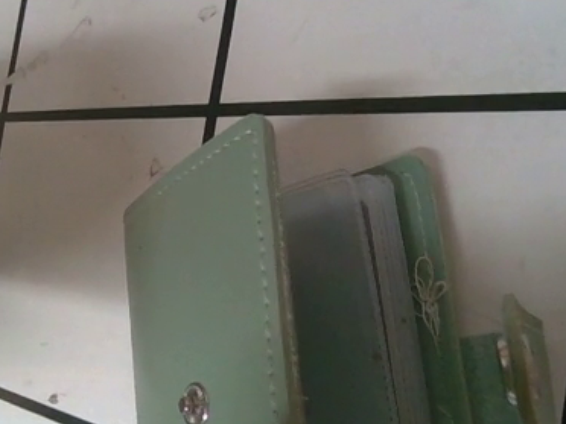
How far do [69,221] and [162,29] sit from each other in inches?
2.72

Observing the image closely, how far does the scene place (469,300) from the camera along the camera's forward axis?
132 millimetres

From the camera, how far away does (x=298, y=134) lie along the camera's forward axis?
0.526 feet

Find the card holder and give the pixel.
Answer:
(206,303)

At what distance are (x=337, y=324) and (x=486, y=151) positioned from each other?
0.050m

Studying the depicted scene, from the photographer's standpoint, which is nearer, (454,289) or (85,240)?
(454,289)

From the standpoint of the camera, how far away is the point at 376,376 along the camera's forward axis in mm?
125

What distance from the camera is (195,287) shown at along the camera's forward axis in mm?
119

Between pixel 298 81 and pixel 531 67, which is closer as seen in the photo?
pixel 531 67

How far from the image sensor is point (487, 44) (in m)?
0.141

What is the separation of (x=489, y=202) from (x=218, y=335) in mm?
66

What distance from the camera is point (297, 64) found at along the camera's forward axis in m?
0.165

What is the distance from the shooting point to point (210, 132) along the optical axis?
0.175 metres

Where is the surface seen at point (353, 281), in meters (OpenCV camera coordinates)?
(0.015, 0.015, 0.131)

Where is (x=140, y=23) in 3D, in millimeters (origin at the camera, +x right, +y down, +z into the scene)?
(-46, -61, 197)

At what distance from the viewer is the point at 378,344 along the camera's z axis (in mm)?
126

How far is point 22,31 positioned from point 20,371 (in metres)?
0.129
